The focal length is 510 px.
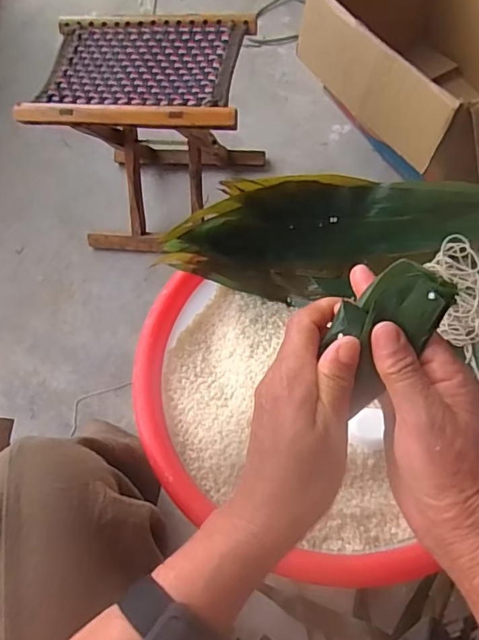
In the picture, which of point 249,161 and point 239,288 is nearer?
point 239,288

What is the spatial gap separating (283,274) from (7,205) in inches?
32.94

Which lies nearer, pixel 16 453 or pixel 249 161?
pixel 16 453

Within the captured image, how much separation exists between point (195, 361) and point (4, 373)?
0.549 m

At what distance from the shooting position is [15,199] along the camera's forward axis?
1.153 metres

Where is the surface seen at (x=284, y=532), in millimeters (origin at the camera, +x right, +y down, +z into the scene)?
(24, 111, 270)

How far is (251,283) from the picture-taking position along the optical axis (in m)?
0.570

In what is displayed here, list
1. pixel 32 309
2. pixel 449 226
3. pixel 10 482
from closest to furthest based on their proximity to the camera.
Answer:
pixel 10 482 → pixel 449 226 → pixel 32 309

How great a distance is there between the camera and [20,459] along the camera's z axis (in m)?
0.325

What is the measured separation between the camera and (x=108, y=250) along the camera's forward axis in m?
1.035

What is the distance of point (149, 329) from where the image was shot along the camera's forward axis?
20.49 inches

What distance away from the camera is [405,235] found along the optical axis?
54.7cm

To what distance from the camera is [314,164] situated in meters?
1.113

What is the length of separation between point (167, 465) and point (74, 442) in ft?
0.377

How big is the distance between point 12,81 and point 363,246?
4.031ft

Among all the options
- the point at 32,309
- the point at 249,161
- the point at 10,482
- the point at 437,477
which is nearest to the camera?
the point at 437,477

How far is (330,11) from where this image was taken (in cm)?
94.6

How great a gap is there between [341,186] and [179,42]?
46.8cm

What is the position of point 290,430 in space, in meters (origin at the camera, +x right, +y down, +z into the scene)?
(0.027, 0.060, 0.278)

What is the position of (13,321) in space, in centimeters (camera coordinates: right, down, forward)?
(-44.1, 0.3, 100.1)

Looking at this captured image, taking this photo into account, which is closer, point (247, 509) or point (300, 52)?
point (247, 509)

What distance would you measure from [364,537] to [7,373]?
2.361 ft

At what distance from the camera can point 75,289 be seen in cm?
101.0
